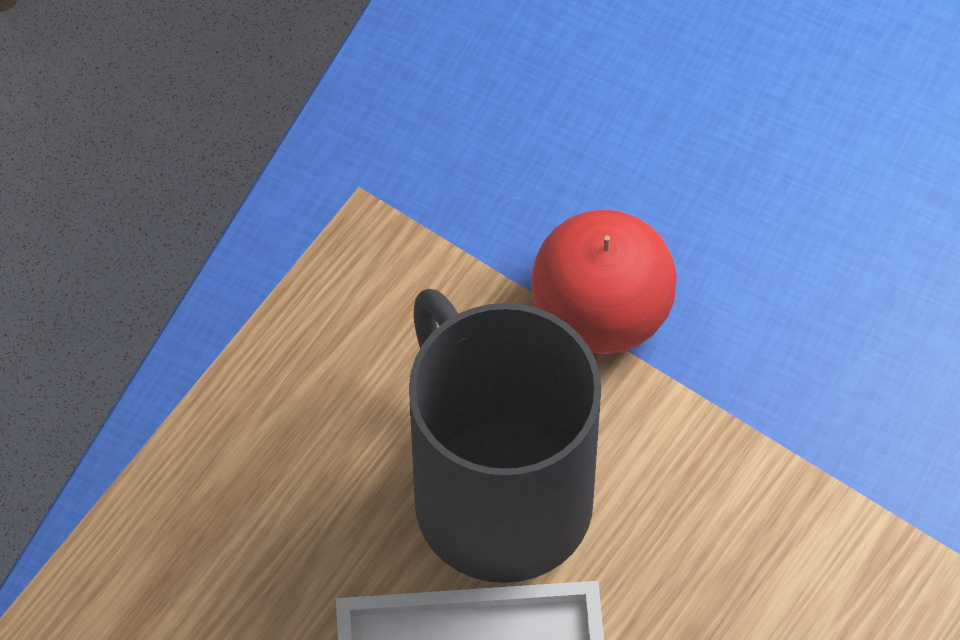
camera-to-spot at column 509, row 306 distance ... 1.34 m
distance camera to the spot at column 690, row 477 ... 1.43 m
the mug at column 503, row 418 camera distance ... 1.43 m
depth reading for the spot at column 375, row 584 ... 1.40 m
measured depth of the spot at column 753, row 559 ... 1.41 m
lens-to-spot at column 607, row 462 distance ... 1.43 m
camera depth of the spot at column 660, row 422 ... 1.44 m
